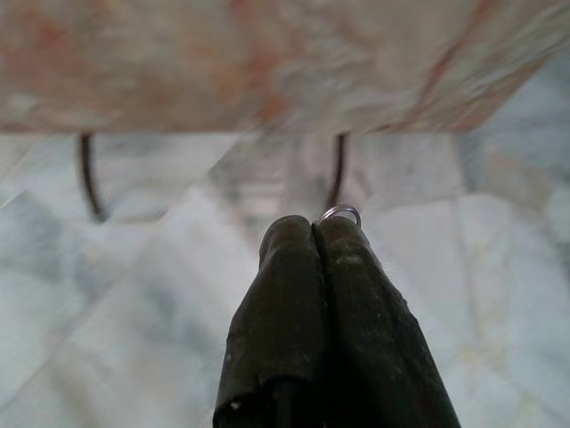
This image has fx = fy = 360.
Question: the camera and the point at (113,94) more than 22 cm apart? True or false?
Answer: true

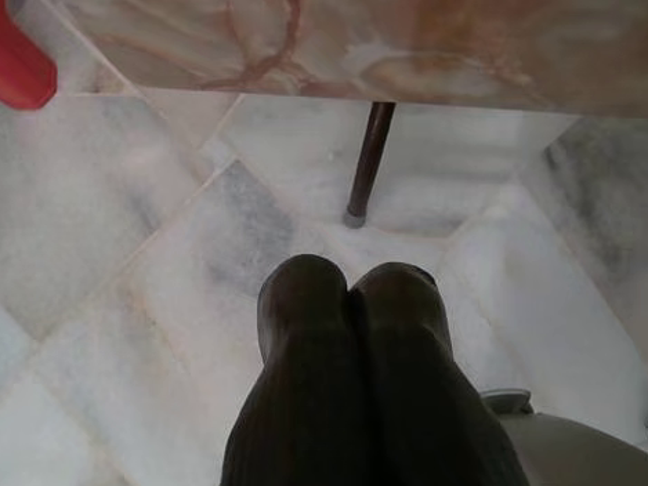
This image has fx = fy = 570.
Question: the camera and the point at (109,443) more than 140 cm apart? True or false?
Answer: false

